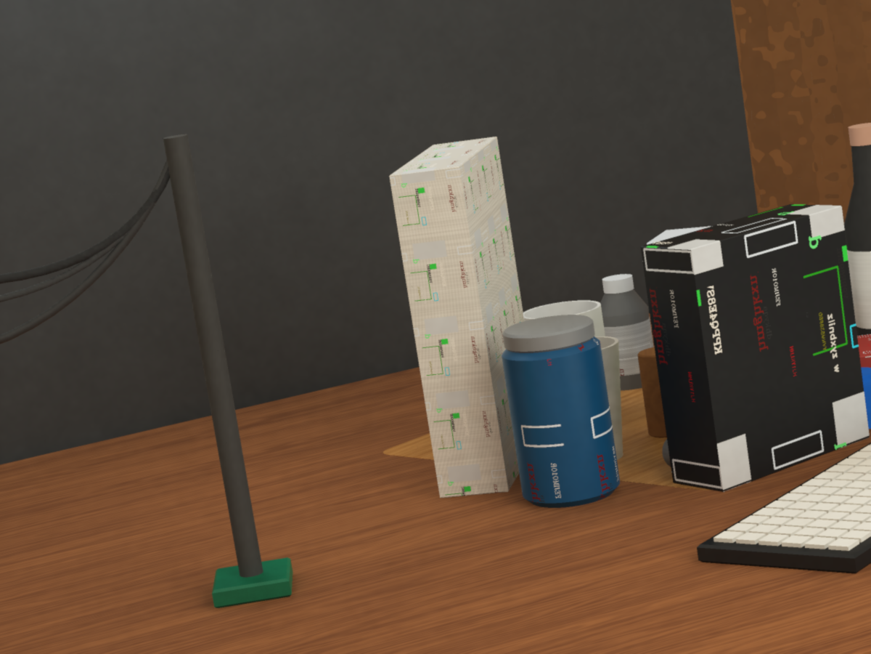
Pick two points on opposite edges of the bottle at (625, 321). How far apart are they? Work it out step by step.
Real size: about 11.3 cm
Edges: (619, 275), (636, 388)
Apparent size = sqrt((636 - 619)^2 + (388 - 275)^2) = 114 px
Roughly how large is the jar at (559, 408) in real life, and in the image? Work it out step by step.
Real size: about 15.9 cm
Edges: (546, 316), (574, 505)
Apparent size = sqrt((574 - 546)^2 + (505 - 316)^2) = 191 px
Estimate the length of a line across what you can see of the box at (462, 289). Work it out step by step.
Real size: about 31.9 cm
Edges: (441, 144), (493, 493)
Apparent size = sqrt((493 - 441)^2 + (493 - 144)^2) = 353 px
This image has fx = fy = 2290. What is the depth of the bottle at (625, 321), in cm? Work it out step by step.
Depth = focal length * real size / apparent size = 2290 * 11.3 / 114 = 227.0 cm
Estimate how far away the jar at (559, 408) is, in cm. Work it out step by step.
Depth = focal length * real size / apparent size = 2290 * 15.9 / 191 = 190.6 cm
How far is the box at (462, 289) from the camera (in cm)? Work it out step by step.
Depth = focal length * real size / apparent size = 2290 * 31.9 / 353 = 206.9 cm
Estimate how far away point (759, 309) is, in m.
1.864
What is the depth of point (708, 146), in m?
2.648
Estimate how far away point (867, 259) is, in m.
2.166
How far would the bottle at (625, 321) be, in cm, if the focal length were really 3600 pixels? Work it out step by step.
Depth = focal length * real size / apparent size = 3600 * 11.3 / 114 = 356.8 cm
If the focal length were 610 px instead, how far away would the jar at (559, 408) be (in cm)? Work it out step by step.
Depth = focal length * real size / apparent size = 610 * 15.9 / 191 = 50.8 cm
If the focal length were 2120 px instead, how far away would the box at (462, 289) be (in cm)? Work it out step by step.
Depth = focal length * real size / apparent size = 2120 * 31.9 / 353 = 191.6 cm
